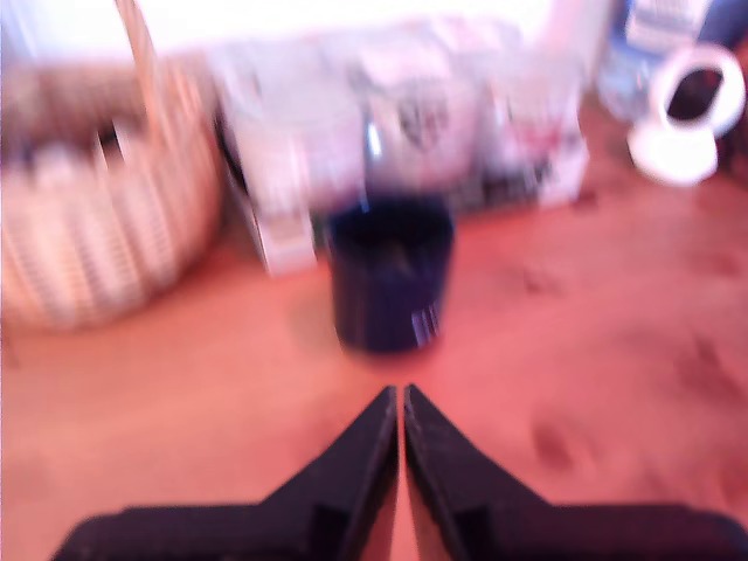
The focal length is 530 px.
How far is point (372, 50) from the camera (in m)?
0.49
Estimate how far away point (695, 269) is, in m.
0.42
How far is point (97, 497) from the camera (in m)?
0.29
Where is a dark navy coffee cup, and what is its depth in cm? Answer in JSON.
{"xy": [388, 244], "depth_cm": 36.5}
